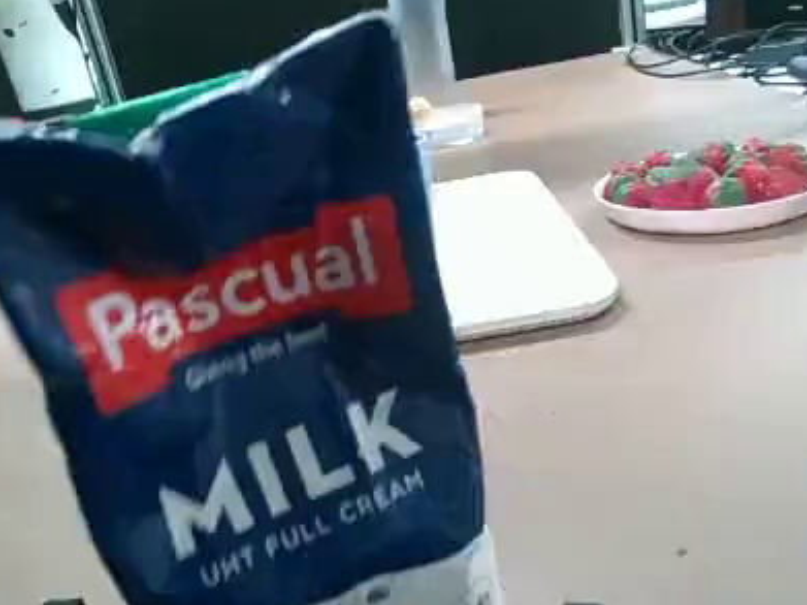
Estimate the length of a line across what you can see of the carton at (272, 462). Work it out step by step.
Physical size ≈ 6.7 cm
Endpoints: (83, 511), (475, 411)
Size in pixels = √((475 − 83)² + (511 − 411)²) = 405 px
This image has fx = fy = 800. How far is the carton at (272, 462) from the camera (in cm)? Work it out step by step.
Depth = focal length × physical size ÷ size in pixels = 800 × 6.7 ÷ 405 = 13.2 cm
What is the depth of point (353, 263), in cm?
12.5
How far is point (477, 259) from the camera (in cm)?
60.4
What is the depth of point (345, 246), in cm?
12.4
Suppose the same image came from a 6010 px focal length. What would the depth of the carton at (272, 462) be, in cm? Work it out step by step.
Depth = focal length × physical size ÷ size in pixels = 6010 × 6.7 ÷ 405 = 99.4 cm
